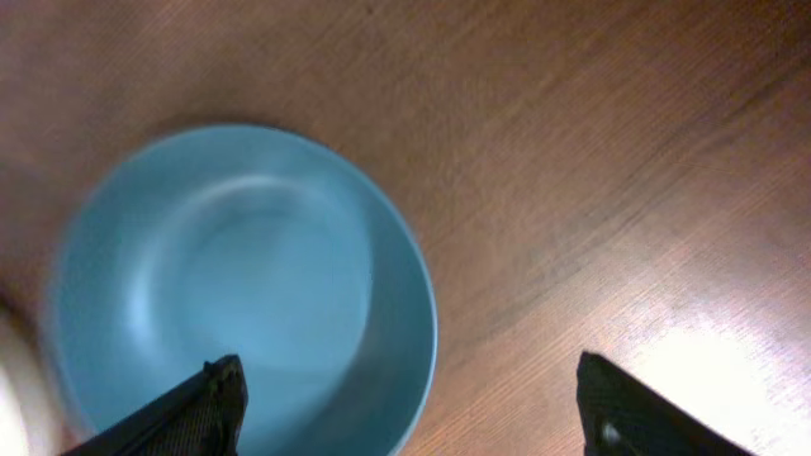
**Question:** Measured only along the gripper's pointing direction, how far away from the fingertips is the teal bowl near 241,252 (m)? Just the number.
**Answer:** 0.151

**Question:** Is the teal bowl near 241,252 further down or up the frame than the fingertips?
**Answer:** up

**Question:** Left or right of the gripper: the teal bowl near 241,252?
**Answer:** left

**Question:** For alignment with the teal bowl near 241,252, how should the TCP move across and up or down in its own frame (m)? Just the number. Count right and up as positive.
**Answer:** [-0.100, -0.049]

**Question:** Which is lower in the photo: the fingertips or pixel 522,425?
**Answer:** pixel 522,425

